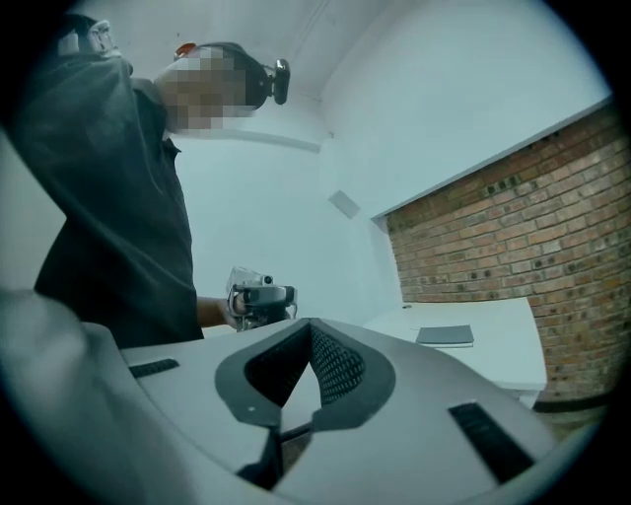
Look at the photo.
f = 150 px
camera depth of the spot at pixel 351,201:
1038 millimeters
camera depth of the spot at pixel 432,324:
541 millimeters
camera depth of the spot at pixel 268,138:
1017 millimeters
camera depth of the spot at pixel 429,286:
801 millimeters
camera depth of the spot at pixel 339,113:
1164 millimeters
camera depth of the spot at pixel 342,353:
72 millimeters
